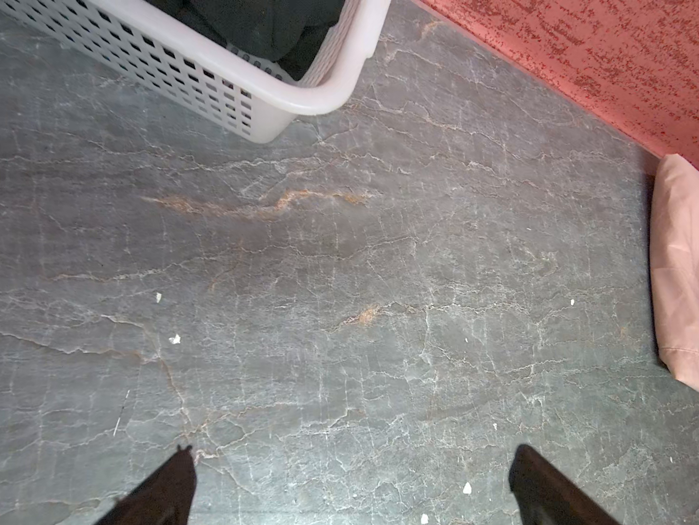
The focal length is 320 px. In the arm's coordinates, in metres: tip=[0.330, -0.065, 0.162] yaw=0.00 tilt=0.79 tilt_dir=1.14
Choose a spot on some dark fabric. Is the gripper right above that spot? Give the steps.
Dark fabric: at (279, 30)
Spot straight below the gripper: (267, 407)
Offset right in the picture ≈ -0.016 m, ignoring height (the point only appears right of the landing spot because of the viewpoint)
Offset up in the picture ≈ 0.235 m
Picture right, in the arm's axes = (cos(yaw), sin(yaw)) = (cos(0.00), sin(0.00)) = (1.000, 0.000)
Picture up, in the arm's axes = (-sin(yaw), cos(yaw)) = (0.000, 1.000)
Move = offset right * picture right + offset up * picture up = -0.016 * (1.000, 0.000) + 0.235 * (0.000, 1.000) = (-0.016, 0.235) m
Target = tip + move = (0.330, -0.065) + (-0.016, 0.235) = (0.314, 0.170) m
Distance to move = sqrt((-0.016)^2 + 0.235^2) = 0.236 m
Lined up (within 0.02 m)? 0.236 >= 0.02, so no
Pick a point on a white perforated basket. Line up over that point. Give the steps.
White perforated basket: at (146, 60)
Spot straight below the gripper: (267, 407)
Offset right in the picture ≈ -0.091 m
Offset up in the picture ≈ 0.194 m
Picture right, in the arm's axes = (cos(yaw), sin(yaw)) = (cos(0.00), sin(0.00)) = (1.000, 0.000)
Picture up, in the arm's axes = (-sin(yaw), cos(yaw)) = (0.000, 1.000)
Move = offset right * picture right + offset up * picture up = -0.091 * (1.000, 0.000) + 0.194 * (0.000, 1.000) = (-0.091, 0.194) m
Target = tip + move = (0.330, -0.065) + (-0.091, 0.194) = (0.239, 0.129) m
Distance to move = sqrt((-0.091)^2 + 0.194^2) = 0.214 m
Lined up to begin with (within 0.02 m)? 0.214 >= 0.02, so no
